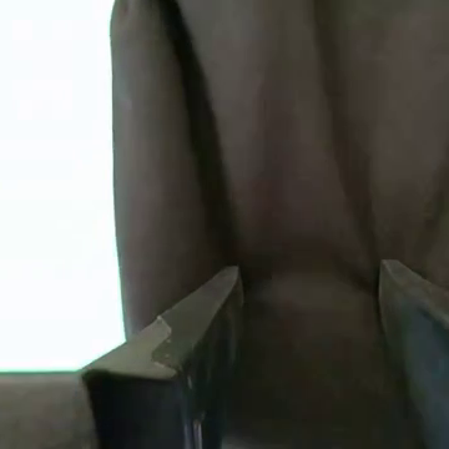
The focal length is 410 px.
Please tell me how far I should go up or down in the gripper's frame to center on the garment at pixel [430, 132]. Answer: 4.1 centimetres up
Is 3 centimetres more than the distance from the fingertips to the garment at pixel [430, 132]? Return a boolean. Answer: False
